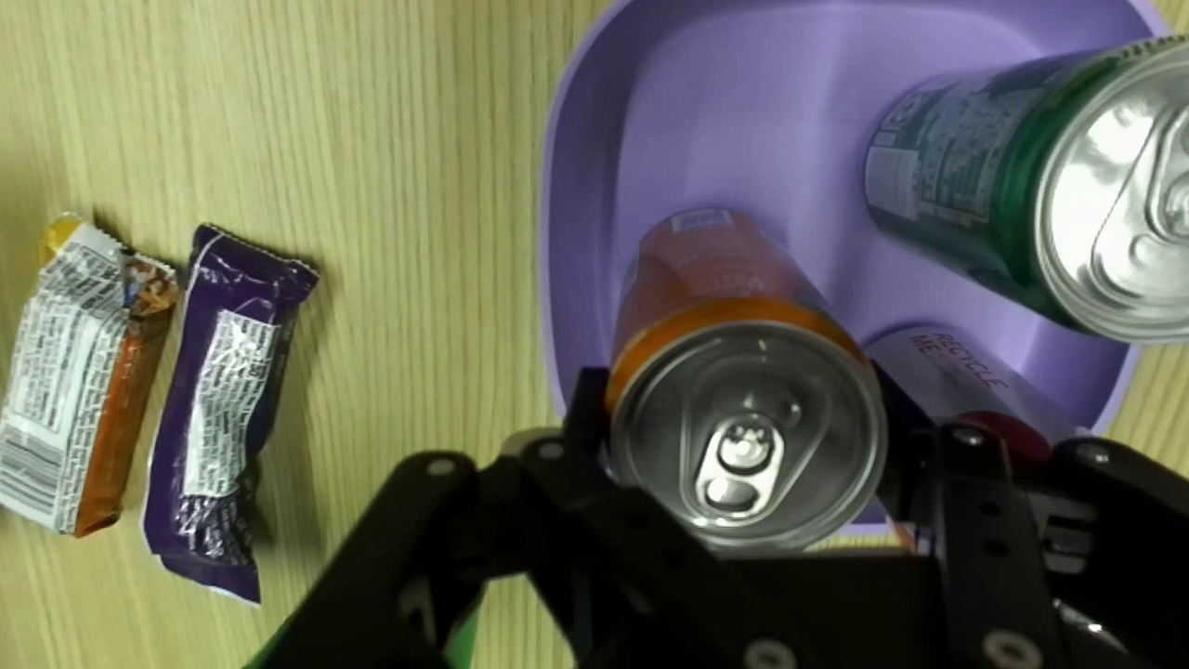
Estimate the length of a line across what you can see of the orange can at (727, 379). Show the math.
Physical size ~ 5.5 cm
Edges: (614, 363), (881, 402)
Size in pixels = sqrt((881 - 614)**2 + (402 - 363)**2) = 270 px
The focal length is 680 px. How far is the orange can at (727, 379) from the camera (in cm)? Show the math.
Depth = focal length * physical size / size in pixels = 680 * 5.5 / 270 = 13.9 cm
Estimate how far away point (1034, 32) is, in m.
0.206
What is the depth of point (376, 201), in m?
0.241
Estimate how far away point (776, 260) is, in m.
0.172
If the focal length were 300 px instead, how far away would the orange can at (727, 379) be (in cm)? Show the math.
Depth = focal length * physical size / size in pixels = 300 * 5.5 / 270 = 6.1 cm
